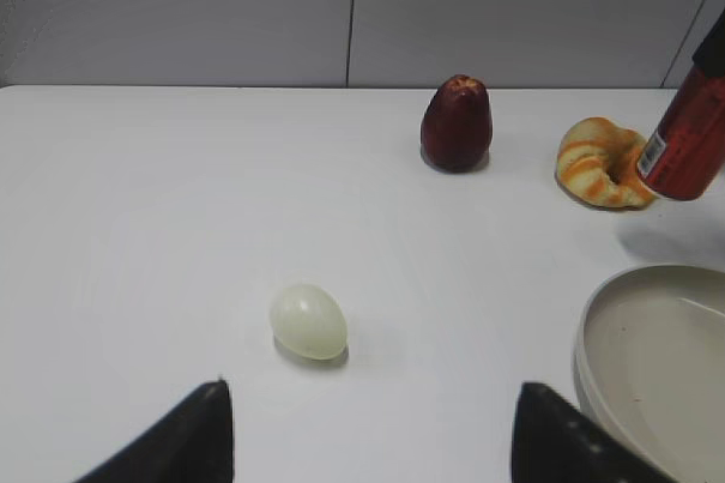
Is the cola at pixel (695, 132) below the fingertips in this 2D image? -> No.
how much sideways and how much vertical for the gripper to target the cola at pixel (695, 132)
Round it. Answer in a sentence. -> It needs 22 cm right and 2 cm up.
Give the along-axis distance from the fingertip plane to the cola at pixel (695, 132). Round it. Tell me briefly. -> Around 31 cm forward.
